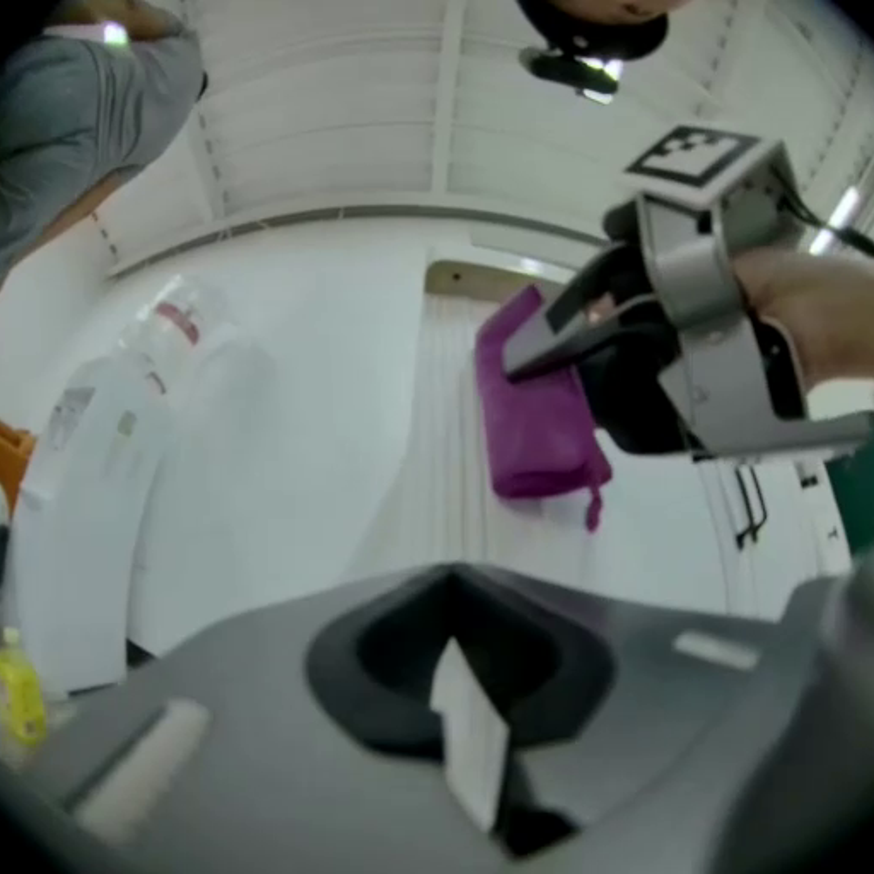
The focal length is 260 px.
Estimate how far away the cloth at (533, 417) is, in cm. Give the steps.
Physical size ≈ 6.3 cm
Edge pixels: (486, 434), (586, 400)
Apparent size = √((586 − 486)² + (434 − 400)²) = 106 px
Distance = focal length × physical size / apparent size = 260 × 6.3 / 106 = 15.5 cm
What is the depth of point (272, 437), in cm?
67.7
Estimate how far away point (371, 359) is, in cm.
85.7
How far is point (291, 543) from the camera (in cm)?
55.1
